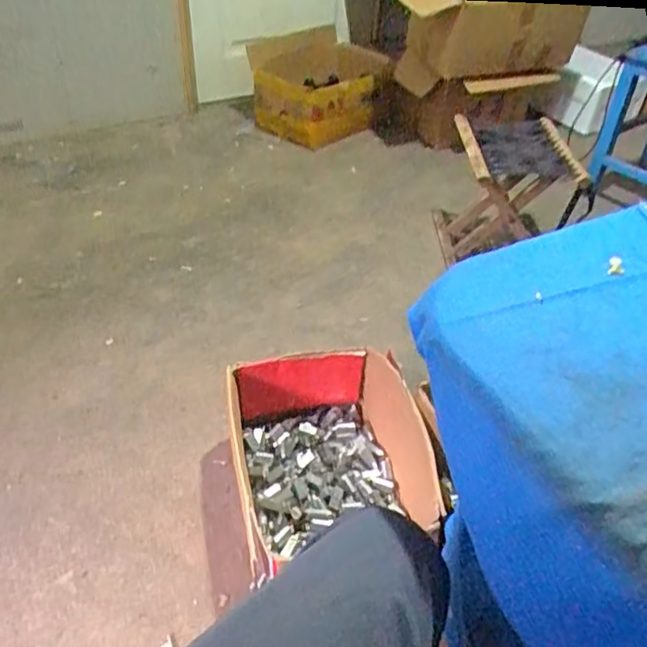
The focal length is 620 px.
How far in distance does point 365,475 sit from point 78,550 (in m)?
0.488

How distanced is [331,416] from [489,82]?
144.2cm

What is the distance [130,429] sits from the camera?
1.201m

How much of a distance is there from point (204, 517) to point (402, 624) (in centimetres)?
69.4

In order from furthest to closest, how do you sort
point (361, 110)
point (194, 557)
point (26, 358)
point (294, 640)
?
point (361, 110)
point (26, 358)
point (194, 557)
point (294, 640)

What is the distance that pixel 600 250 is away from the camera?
575 mm

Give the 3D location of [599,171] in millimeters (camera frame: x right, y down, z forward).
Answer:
(869, -478, 1957)

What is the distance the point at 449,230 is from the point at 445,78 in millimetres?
635

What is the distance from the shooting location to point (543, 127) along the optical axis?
62.57 inches

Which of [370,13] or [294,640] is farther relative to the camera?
[370,13]

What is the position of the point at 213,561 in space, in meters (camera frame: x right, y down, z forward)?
(-0.188, 0.405, 1.063)

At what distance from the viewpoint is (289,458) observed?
1100 mm

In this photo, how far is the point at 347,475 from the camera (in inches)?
42.78

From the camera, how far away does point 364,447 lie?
3.672 feet

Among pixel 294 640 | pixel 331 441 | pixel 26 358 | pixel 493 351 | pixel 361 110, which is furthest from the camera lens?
pixel 361 110

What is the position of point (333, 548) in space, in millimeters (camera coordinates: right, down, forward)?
(8, 177, 491)

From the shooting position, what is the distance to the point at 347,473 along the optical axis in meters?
1.087

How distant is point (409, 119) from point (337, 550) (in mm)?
1915

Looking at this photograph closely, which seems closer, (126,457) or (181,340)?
(126,457)

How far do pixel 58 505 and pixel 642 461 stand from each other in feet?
3.184

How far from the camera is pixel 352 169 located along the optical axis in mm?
2093

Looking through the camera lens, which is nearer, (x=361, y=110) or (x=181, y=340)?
(x=181, y=340)

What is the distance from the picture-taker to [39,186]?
2112mm
